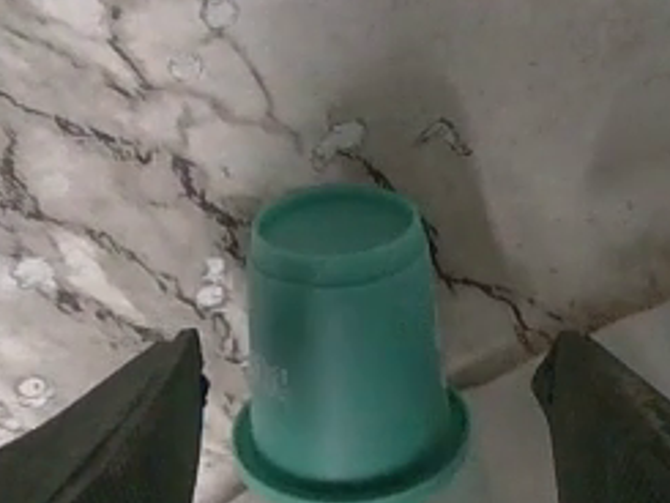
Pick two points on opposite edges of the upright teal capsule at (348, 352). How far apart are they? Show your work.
True span ≈ 2.8 cm
Edges: (250, 352), (441, 352)
Span in the image = 441 - 250 = 191 px
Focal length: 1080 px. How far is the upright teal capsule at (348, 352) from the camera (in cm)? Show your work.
Distance from the camera = focal length * true span / span in the image = 1080 * 2.8 / 191 = 15.8 cm
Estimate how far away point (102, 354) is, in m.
0.17
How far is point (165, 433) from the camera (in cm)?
12.1
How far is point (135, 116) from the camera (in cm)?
14.9
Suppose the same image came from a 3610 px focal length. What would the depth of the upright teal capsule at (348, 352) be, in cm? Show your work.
Distance from the camera = focal length * true span / span in the image = 3610 * 2.8 / 191 = 52.9 cm
